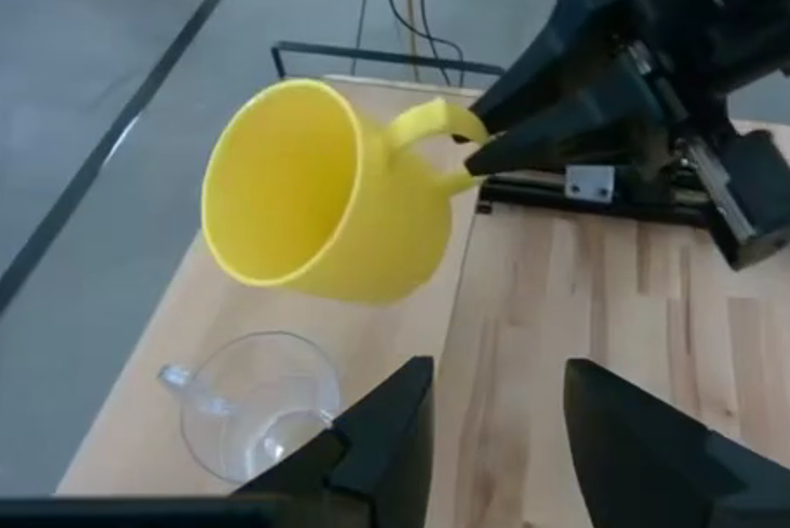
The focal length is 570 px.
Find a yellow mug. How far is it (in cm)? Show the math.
Location: (324, 190)
Edges: (206, 170), (450, 208)
Apparent size = sqrt((450 - 206)^2 + (208 - 170)^2) = 247 px
Real size ≈ 10.4 cm
Depth = focal length * real size / apparent size = 570 * 10.4 / 247 = 24.0 cm
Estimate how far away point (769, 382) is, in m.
0.501
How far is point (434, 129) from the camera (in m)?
0.212
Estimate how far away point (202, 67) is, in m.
2.242
